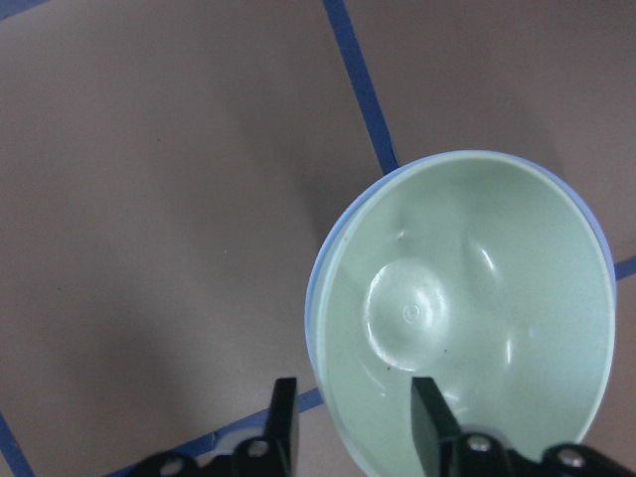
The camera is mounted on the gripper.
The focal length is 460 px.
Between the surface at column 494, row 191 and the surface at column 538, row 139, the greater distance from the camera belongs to the surface at column 538, row 139.
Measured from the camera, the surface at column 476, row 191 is 20.5 centimeters away.
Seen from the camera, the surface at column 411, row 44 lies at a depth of 23.5 centimeters.
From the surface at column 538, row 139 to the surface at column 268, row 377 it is 19.3 centimeters.
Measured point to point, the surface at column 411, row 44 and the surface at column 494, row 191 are 8.9 centimeters apart.
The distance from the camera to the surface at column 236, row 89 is 23.1 centimeters.
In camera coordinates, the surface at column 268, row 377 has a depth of 25.2 centimeters.
